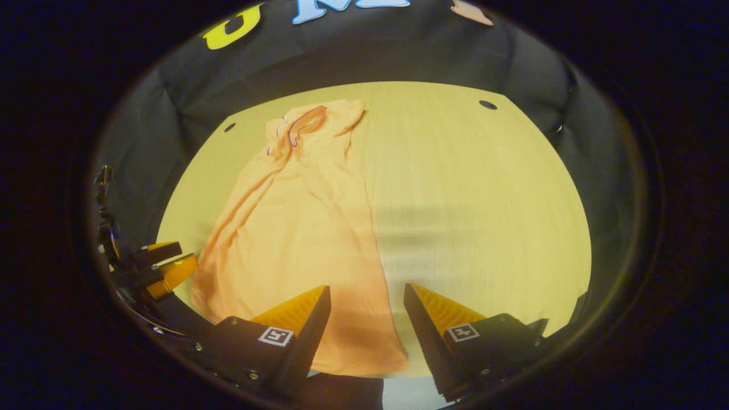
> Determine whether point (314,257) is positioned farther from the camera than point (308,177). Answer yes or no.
No
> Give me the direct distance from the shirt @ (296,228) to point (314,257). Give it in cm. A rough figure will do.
Estimated: 5 centimeters.
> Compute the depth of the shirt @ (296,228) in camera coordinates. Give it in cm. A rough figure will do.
About 22 centimeters from the camera.
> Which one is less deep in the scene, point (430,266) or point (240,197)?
It looks like point (430,266) is nearer.
